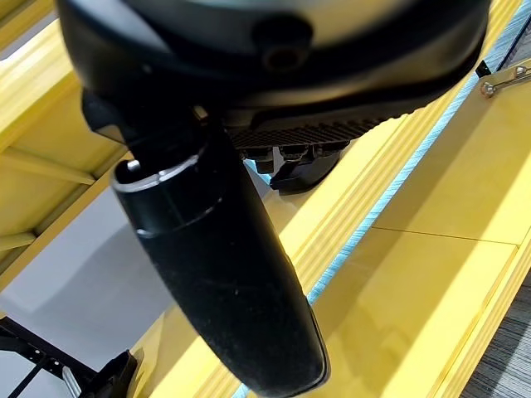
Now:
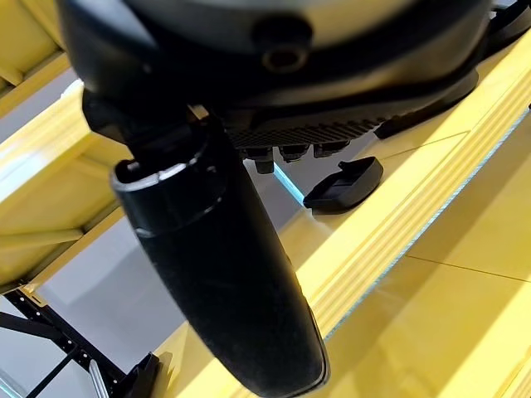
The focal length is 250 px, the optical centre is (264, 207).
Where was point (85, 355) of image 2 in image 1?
[56, 363]
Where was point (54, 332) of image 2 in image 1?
[18, 344]
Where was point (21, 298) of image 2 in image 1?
out of view
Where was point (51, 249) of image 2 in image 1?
[0, 256]
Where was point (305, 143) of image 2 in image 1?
on the gripper
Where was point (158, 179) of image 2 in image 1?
on the gripper
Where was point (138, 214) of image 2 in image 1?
on the gripper
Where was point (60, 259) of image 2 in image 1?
[13, 267]
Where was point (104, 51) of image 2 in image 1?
on the gripper
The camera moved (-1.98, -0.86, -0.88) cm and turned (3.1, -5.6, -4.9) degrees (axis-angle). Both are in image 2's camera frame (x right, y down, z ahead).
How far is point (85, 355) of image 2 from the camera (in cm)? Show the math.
Match in image 1: (56, 363)
Lens distortion: small
Corrected for the turn = (56, 363) rotated by (-3.1, 5.6, 4.9) degrees = (76, 353)
Shift in x = 76 - 85 = -9 px, too small to triangulate
Depth by eye: about 67.7 cm
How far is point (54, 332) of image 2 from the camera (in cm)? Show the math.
Match in image 1: (18, 344)
Lens distortion: small
Corrected for the turn = (18, 344) rotated by (-3.1, 5.6, 4.9) degrees = (46, 330)
Shift in x = 46 - 54 = -8 px, too small to triangulate
Depth by eye: about 65.2 cm
